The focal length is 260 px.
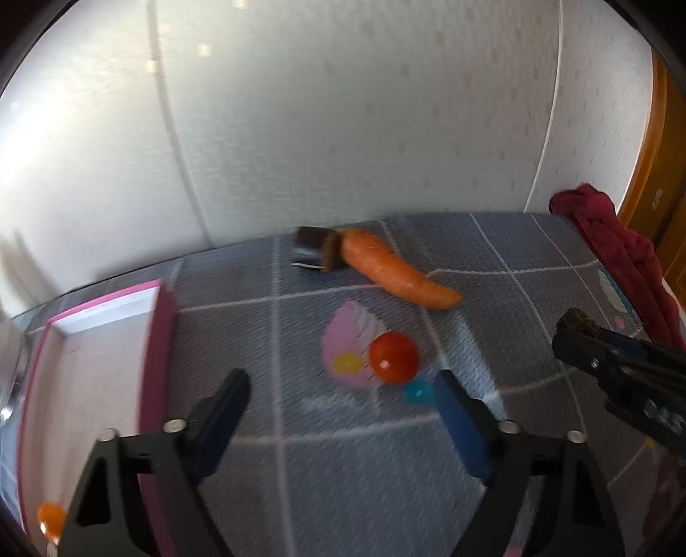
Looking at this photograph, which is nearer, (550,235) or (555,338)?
(555,338)

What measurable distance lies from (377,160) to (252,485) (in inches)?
10.29

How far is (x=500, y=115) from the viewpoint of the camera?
7.14 inches

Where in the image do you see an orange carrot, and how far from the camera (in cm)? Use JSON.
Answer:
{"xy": [397, 268], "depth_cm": 17.9}

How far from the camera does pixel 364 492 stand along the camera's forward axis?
0.11 meters

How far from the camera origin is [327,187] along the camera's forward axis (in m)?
0.23

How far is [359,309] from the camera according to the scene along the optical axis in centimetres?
18.4

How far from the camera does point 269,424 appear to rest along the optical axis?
5.23 inches

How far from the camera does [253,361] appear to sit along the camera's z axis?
0.16 meters

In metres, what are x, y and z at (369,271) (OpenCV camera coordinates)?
(0.021, -0.019, 0.189)

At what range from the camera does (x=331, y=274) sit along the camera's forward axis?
0.21 meters

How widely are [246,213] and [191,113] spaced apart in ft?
0.37

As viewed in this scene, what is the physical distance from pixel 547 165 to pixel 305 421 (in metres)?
0.38

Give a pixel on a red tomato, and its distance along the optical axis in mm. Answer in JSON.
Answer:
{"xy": [393, 358], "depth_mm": 136}

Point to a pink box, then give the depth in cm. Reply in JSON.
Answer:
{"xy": [157, 343], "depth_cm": 14.7}

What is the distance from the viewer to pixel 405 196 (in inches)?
9.70

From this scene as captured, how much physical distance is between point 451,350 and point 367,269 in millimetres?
82

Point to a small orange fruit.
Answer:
(50, 516)

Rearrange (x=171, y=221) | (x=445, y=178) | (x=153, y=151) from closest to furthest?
(x=153, y=151) → (x=171, y=221) → (x=445, y=178)

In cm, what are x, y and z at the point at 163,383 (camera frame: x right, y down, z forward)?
(-12.0, 5.8, 14.3)

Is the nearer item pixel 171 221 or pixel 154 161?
pixel 154 161
